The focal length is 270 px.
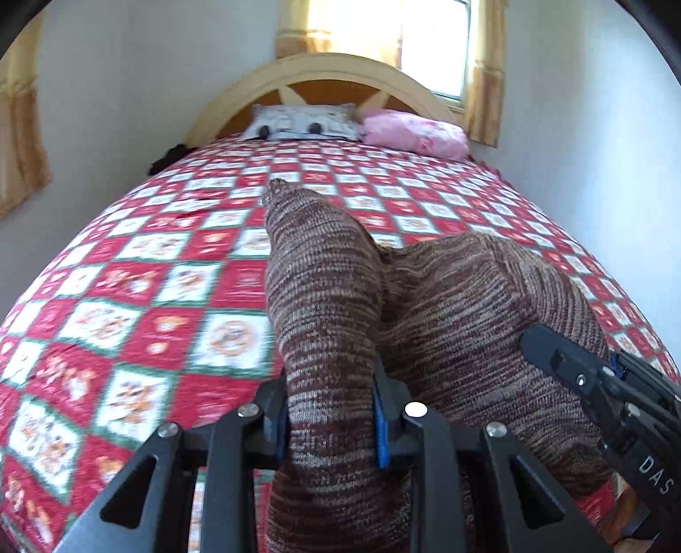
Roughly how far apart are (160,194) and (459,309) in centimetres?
80.1

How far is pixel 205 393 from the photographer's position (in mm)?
210

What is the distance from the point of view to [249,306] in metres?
0.307

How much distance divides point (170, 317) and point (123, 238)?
0.988 ft

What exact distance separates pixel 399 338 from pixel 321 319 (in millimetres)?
52

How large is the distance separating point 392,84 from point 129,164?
5.738 ft

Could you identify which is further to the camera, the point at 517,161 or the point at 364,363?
the point at 517,161

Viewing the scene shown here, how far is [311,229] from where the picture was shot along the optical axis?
13.1cm

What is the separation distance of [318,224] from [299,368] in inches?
2.90

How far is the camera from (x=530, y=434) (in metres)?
0.091

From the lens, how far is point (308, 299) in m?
0.105

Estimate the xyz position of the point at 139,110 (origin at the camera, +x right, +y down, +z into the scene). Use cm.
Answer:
(-136.2, -118.1, 121.5)

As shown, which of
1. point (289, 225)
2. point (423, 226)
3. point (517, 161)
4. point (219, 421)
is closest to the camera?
point (219, 421)

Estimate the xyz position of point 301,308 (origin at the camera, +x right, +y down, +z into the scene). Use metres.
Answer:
(-0.015, 0.012, 0.103)

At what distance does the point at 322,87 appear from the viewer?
1327mm

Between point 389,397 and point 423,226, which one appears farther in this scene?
point 423,226

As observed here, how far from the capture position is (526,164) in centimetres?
164.8

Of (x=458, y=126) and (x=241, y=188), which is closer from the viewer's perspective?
(x=241, y=188)

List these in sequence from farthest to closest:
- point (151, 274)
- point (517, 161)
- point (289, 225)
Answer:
point (517, 161), point (151, 274), point (289, 225)

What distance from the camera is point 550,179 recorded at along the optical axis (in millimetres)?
1440

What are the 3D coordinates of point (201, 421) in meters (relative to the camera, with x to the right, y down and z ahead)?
(-0.119, 0.123, 0.186)

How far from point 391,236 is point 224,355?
0.338m

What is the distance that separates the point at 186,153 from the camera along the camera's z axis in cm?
135.4
